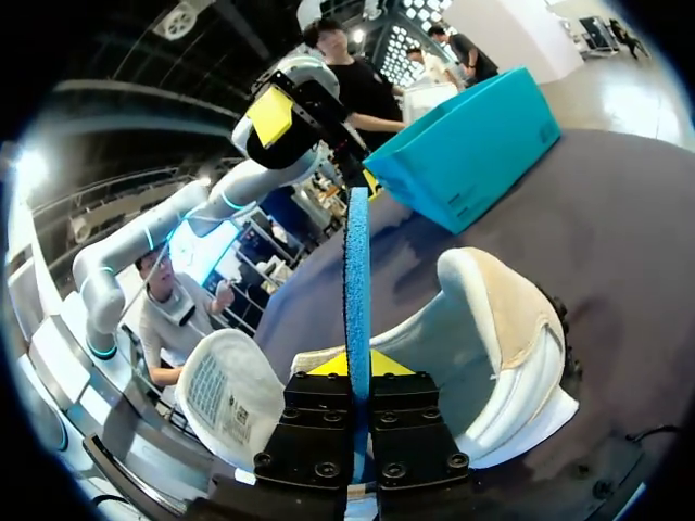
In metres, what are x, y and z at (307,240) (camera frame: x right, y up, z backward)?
(-0.781, 0.377, -3.174)

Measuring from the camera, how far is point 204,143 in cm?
466.2

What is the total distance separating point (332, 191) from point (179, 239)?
9.771 feet

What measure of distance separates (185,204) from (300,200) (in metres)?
2.597

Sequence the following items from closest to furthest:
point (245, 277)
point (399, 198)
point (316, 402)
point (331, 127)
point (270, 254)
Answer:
point (316, 402), point (331, 127), point (399, 198), point (245, 277), point (270, 254)

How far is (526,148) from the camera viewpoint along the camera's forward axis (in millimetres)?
244

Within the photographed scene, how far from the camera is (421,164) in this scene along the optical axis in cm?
24.6

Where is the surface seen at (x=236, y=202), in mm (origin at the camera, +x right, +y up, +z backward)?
(-295, 150, -460)

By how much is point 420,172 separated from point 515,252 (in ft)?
0.467

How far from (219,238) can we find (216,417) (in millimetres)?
2193

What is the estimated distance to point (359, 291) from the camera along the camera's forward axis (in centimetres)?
7.6

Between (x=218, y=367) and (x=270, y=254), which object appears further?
(x=270, y=254)

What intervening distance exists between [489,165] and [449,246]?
0.129 metres

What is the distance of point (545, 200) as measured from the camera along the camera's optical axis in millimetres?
201

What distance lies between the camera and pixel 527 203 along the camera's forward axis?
8.85 inches

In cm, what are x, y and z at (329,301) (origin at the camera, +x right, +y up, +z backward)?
(-6.7, -6.9, -45.6)

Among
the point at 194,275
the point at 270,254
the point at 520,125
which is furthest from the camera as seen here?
the point at 270,254

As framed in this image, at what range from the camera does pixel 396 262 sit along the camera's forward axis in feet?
1.204

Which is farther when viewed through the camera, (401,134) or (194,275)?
(194,275)

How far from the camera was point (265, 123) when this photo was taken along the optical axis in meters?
0.105

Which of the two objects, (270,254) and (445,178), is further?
(270,254)

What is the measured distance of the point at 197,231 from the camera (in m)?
0.529

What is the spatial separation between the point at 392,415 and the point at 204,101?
6551 mm
